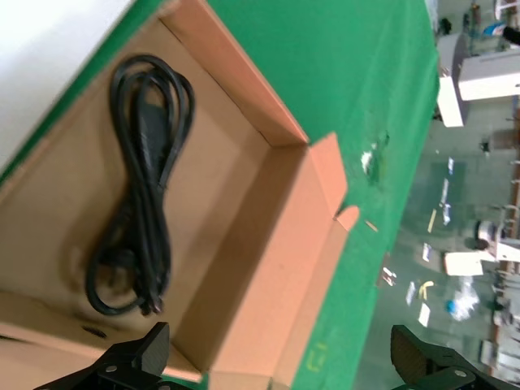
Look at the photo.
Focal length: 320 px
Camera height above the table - 25.5 centimeters.
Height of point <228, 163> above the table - 0.0 centimeters.
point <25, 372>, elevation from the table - 2.6 centimeters.
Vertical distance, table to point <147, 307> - 4.1 centimeters.
